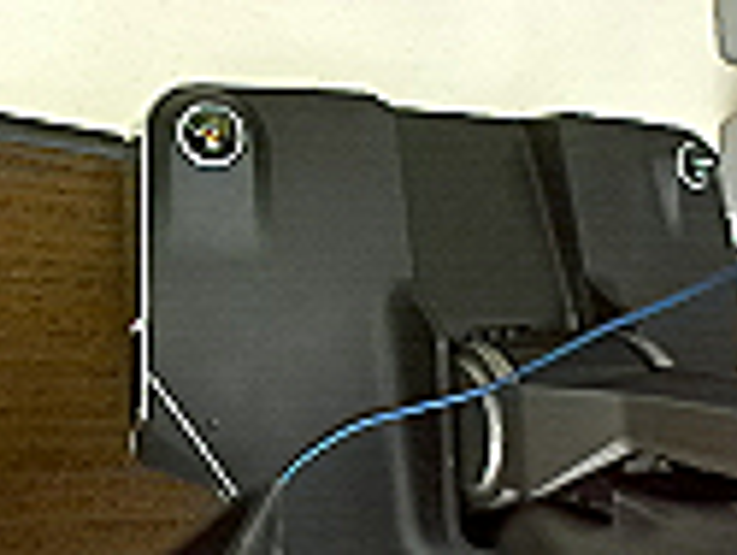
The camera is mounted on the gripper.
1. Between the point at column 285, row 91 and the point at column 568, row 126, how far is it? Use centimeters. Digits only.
30.5
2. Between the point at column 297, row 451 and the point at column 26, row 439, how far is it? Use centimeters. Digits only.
36.6
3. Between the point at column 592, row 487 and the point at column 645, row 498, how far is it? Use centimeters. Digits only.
6.8
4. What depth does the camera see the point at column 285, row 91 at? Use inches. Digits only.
18.7
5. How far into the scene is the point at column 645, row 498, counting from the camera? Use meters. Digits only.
0.277
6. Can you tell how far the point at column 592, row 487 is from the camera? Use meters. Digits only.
0.342
